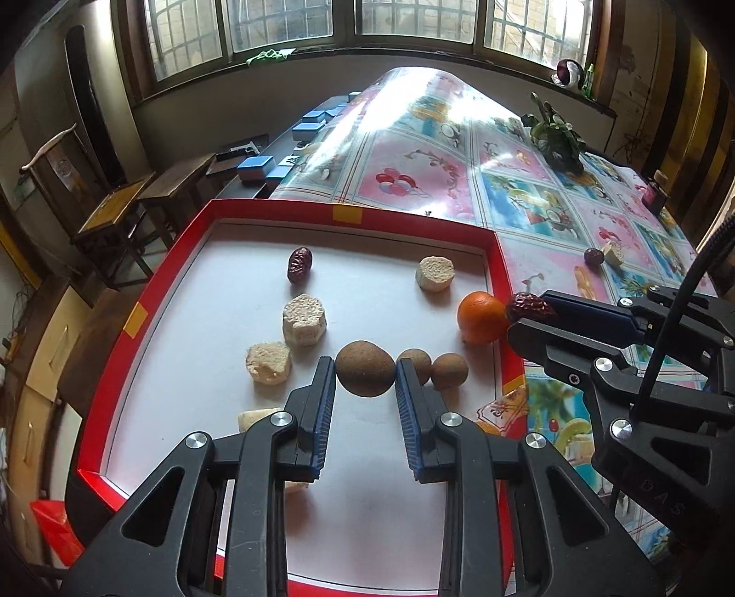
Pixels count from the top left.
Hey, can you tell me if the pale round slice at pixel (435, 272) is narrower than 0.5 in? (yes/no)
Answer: no
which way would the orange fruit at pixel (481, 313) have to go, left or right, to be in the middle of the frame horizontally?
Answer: left
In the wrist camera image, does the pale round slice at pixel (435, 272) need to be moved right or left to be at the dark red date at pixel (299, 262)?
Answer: left
